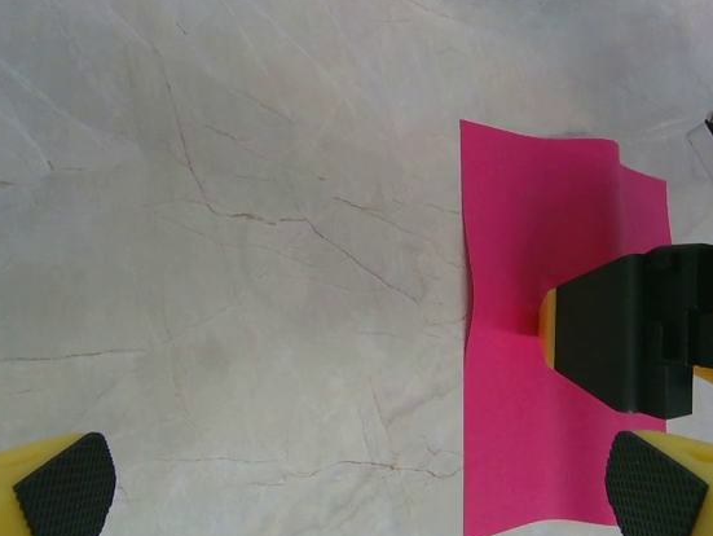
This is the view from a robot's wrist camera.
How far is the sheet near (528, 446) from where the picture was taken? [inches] Its depth is about 9.6 in.
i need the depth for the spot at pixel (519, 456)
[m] The spot at pixel (519, 456) sits about 0.241 m away.
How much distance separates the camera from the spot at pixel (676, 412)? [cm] 18.6 cm from the camera.
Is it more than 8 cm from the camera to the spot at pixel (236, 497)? Yes.
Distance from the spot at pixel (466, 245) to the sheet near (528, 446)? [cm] About 10.3 cm apart.
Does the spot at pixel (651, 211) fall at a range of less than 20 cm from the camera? No.
